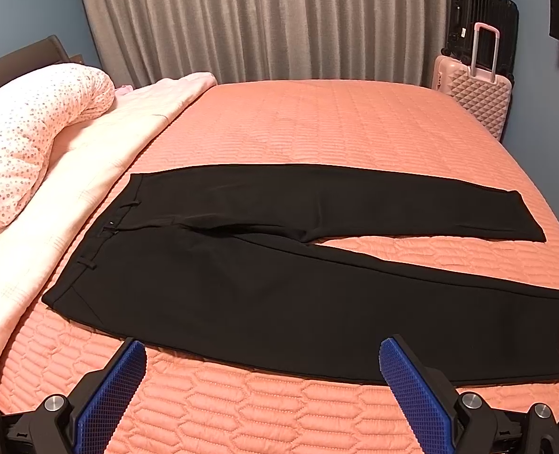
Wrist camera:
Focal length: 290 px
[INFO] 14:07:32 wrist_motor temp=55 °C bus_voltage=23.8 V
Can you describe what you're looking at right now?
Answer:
A pair of black trousers is laid out flat on a bed with a quilted pink cover, with a spotted pillow to the left, grey curtains behind and suitcases in the far right corner.
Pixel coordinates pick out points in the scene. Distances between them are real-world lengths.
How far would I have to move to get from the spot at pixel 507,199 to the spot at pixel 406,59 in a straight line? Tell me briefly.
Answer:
Straight line: 1.345 m.
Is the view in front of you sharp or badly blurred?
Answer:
Fairly sharp
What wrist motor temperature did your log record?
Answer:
The log recorded a wrist motor temperature of 55 °C.
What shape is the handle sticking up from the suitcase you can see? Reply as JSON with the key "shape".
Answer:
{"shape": "upside-down U"}
